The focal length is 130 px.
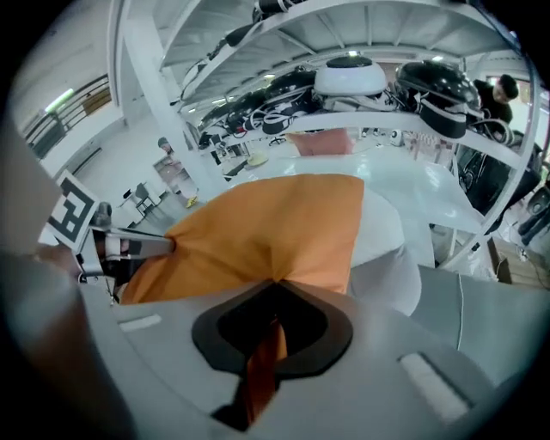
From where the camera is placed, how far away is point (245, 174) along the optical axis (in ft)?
4.171

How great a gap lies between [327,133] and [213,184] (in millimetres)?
1171

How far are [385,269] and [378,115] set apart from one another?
0.487m

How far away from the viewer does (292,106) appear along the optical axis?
50.3cm

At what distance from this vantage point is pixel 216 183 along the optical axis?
4.047 feet

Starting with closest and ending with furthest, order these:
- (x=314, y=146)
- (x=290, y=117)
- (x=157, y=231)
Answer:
(x=290, y=117) < (x=314, y=146) < (x=157, y=231)

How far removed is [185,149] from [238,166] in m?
0.632

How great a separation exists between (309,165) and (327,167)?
0.524ft

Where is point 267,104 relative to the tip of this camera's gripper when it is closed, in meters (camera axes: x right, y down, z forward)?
(-0.042, -0.623, 0.426)

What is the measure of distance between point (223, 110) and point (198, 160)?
1.644 feet

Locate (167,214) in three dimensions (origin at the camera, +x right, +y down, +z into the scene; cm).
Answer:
(-221.2, -5.1, 213.6)

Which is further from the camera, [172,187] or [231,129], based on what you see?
[172,187]

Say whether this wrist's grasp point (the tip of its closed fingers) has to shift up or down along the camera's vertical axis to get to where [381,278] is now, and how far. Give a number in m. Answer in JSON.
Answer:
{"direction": "down", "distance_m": 0.139}

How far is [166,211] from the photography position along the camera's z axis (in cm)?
227.1

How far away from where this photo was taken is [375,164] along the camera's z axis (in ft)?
2.440

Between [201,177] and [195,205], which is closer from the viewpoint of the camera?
[201,177]

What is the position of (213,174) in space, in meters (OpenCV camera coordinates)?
(-0.637, -0.420, 1.181)

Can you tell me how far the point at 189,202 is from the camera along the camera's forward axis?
2119mm

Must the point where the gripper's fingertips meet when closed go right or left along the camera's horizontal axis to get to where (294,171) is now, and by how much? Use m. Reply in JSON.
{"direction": "right", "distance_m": 0.141}

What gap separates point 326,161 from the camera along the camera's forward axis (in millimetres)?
961

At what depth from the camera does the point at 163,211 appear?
2335mm

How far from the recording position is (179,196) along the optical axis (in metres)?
2.680

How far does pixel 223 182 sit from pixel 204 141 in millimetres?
545

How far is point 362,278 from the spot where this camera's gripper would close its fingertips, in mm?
441

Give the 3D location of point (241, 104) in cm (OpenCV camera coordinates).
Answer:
(-21.9, -67.7, 61.8)

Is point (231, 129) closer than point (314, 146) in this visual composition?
Yes

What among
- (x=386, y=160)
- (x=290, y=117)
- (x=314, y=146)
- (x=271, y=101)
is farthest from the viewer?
(x=314, y=146)
